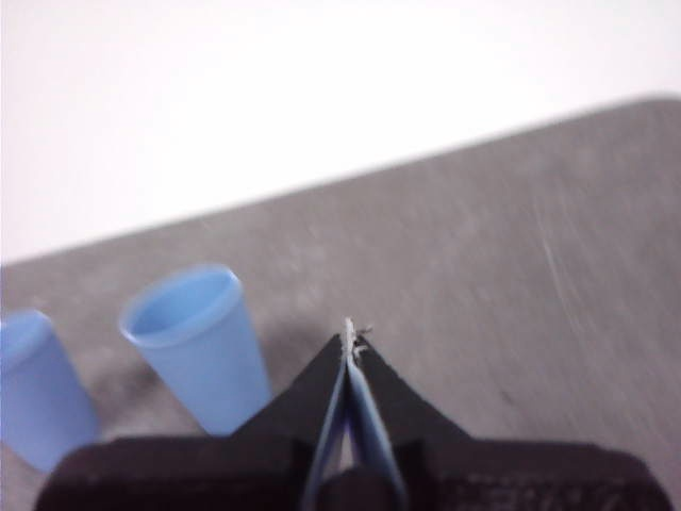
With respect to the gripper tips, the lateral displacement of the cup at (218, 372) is 3 in left.
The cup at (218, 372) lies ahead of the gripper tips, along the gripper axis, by 6 in.
